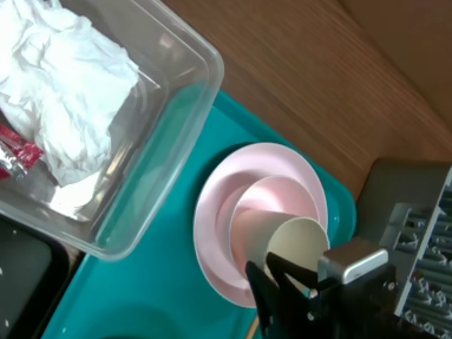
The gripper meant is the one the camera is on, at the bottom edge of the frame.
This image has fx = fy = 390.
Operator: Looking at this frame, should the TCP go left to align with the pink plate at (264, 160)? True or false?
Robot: false
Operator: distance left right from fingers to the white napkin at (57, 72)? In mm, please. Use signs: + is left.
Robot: +105
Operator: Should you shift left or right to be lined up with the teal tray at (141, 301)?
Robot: left
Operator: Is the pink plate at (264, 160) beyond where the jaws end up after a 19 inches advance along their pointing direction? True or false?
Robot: false
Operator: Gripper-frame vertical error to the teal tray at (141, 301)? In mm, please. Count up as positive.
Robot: -206
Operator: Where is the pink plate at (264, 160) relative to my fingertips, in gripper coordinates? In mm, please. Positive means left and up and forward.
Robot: -92, -89, +336
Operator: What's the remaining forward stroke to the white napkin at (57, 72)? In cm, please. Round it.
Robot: 26
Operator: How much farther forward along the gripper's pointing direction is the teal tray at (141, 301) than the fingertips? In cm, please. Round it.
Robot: 23
